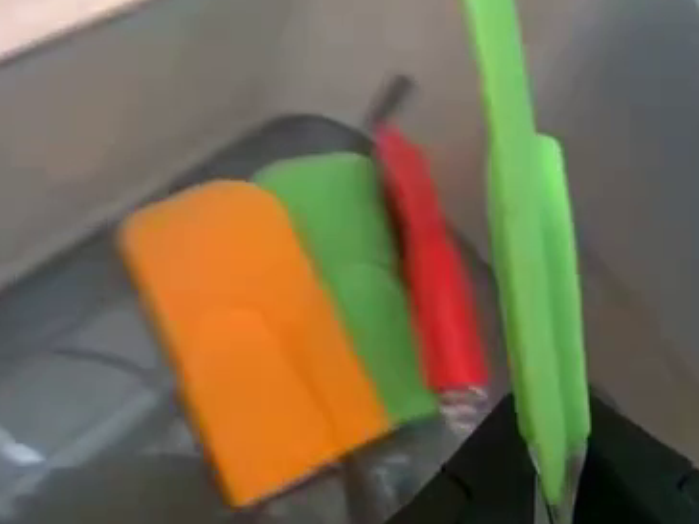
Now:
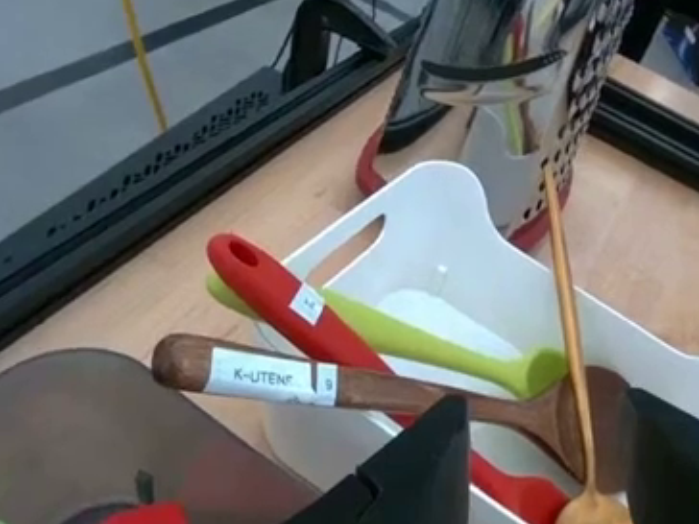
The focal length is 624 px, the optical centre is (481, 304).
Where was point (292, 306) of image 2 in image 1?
out of view
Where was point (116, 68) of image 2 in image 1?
out of view
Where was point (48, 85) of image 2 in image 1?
out of view
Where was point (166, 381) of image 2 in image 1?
moved
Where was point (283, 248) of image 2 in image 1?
out of view
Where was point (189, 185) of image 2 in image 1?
out of view
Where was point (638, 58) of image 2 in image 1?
out of view
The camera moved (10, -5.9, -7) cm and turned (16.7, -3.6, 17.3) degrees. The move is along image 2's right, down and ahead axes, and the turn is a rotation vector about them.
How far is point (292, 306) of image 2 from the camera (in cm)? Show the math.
In image 1: out of view, so can't triangulate
Depth ≈ 18.2 cm
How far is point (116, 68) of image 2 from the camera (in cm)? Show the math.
In image 1: out of view, so can't triangulate
Depth ≈ 168.5 cm
